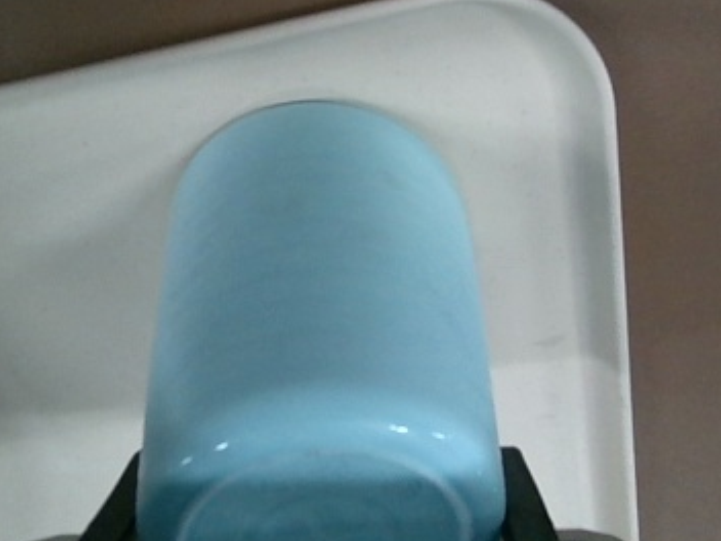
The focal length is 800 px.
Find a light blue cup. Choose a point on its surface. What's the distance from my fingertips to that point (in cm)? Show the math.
Where the fingertips would meet: pixel (331, 483), depth ≈ 16.4 cm
Light blue cup: pixel (322, 472), depth ≈ 11.5 cm
Ahead = object depth - fingertip depth = 11.5 - 16.4 = -4.9 cm
Right of the fingertips ≈ 0.2 cm
Down from the fingertips ≈ -2.0 cm
Straight-line distance = √(ahead² + right² + down²) = √((-4.9)² + 0.2² + (-2.0)²) = 5.3 cm
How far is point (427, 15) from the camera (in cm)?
17.3
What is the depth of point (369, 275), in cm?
13.6
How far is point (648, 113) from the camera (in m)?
0.192
